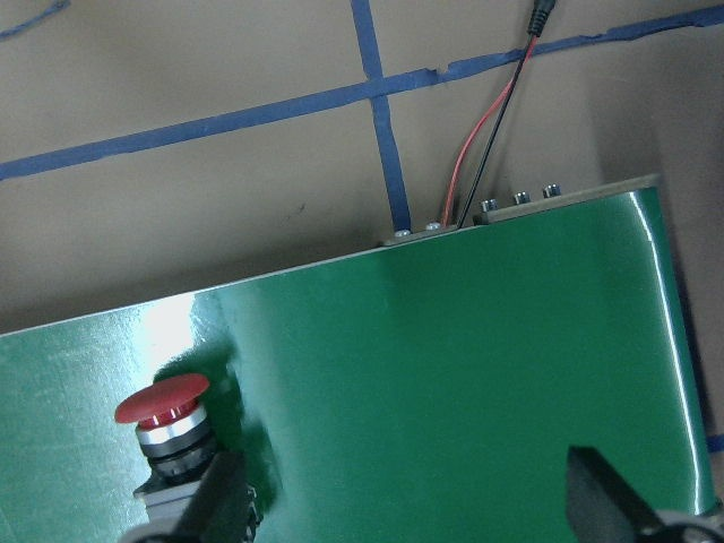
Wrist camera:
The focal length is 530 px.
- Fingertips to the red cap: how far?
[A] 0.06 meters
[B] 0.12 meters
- B
